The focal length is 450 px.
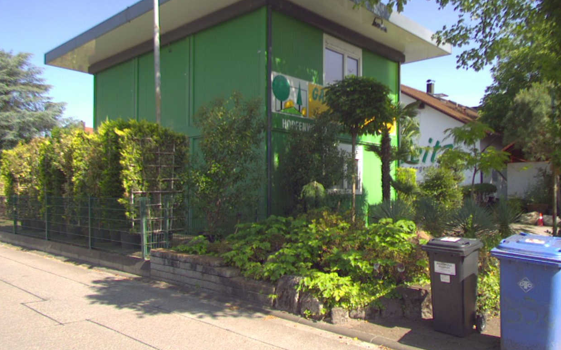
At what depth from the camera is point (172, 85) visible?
13.1 metres

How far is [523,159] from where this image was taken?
20831 mm

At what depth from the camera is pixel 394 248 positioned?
594 centimetres

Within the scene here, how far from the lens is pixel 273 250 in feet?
22.4

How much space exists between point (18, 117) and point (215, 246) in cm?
5652

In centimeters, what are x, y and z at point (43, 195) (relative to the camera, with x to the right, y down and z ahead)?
(-599, 51, 1171)

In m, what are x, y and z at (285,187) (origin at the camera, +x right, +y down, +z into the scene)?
(0.13, 0.29, 10.63)

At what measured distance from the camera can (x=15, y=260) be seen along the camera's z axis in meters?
10.2

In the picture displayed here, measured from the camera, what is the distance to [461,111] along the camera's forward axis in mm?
34469

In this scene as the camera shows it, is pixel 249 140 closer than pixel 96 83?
Yes

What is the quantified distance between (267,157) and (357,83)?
8.83 ft

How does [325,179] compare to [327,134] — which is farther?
[327,134]

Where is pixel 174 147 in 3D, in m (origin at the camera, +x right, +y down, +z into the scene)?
(-2.10, -0.54, 9.12)

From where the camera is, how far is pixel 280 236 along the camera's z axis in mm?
7140

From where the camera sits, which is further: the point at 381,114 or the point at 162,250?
the point at 381,114

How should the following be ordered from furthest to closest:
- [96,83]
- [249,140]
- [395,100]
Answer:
1. [96,83]
2. [395,100]
3. [249,140]

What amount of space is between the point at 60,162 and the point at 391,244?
27.8ft

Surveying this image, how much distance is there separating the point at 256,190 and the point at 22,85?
58143 millimetres

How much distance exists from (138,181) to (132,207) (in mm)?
493

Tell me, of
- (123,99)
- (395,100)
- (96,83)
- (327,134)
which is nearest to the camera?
(327,134)

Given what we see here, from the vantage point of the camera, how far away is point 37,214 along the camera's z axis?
1362 centimetres

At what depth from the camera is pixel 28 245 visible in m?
12.2

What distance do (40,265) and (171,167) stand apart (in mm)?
3458
